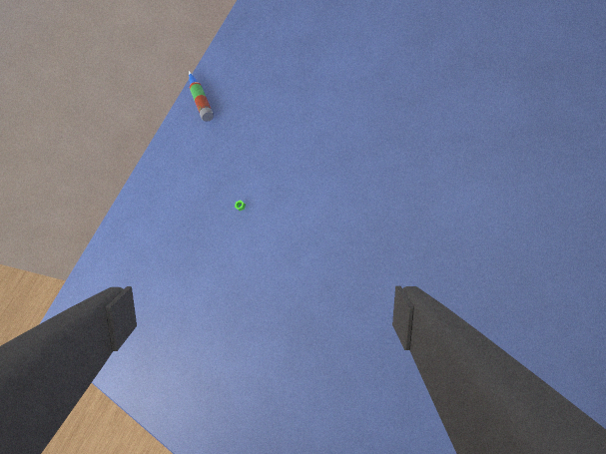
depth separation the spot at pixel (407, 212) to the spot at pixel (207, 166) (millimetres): 98
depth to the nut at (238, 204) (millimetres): 396
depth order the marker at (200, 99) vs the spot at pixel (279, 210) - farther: marker at (200, 99)
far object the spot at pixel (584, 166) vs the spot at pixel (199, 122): spot at pixel (199, 122)
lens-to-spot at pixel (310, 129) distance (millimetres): 403
